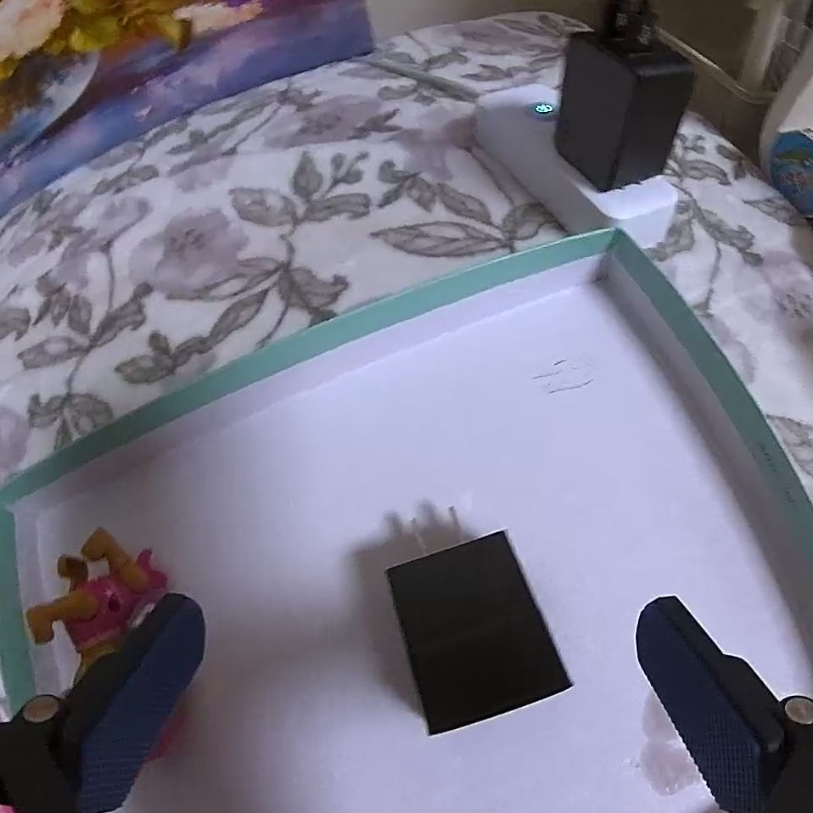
The black adapter near 619,103 lies at roughly 0.153 meters from the camera.
Straight-line distance, the black charger near 475,629 to the black adapter near 619,103: 0.188 meters.
The real-world width of the black charger near 475,629 is close to 0.038 meters.
Relative to the camera, the black charger near 475,629 sits at a depth of 0.136 meters.
